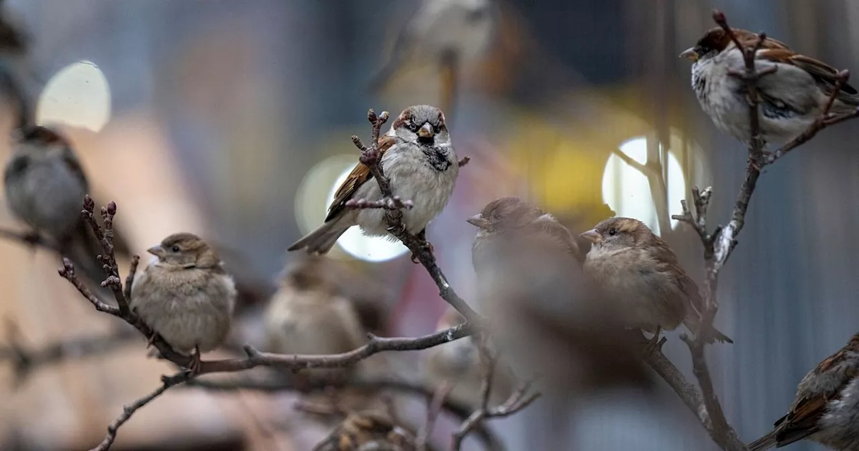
To grasp the blurred bird in background near (323,327), the gripper must open about 82mm.
Relative to the camera, the blurred bird in background near (323,327) sits at a depth of 785mm.
